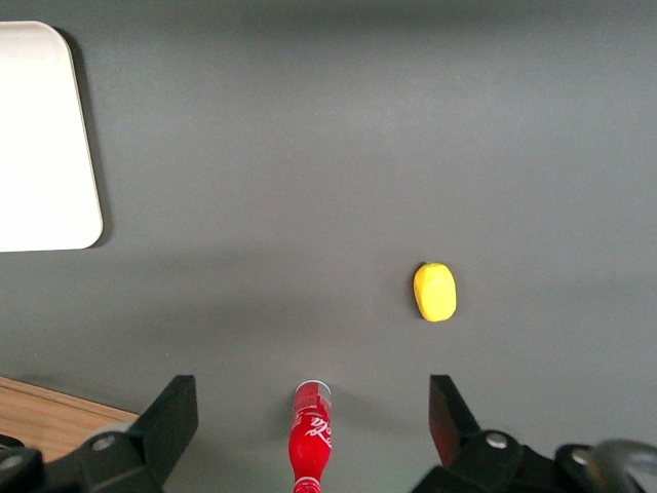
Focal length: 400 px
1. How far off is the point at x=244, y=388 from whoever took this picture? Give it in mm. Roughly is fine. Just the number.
580
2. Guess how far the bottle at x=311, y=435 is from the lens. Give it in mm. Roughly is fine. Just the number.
479
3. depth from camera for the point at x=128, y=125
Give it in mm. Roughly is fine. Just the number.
488
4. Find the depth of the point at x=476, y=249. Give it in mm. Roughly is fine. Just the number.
541
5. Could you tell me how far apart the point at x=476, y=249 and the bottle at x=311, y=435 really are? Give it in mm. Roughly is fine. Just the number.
324
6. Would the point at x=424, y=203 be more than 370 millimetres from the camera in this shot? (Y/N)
Y
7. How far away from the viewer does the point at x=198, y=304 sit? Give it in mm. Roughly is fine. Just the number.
547
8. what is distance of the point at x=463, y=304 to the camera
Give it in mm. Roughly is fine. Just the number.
560
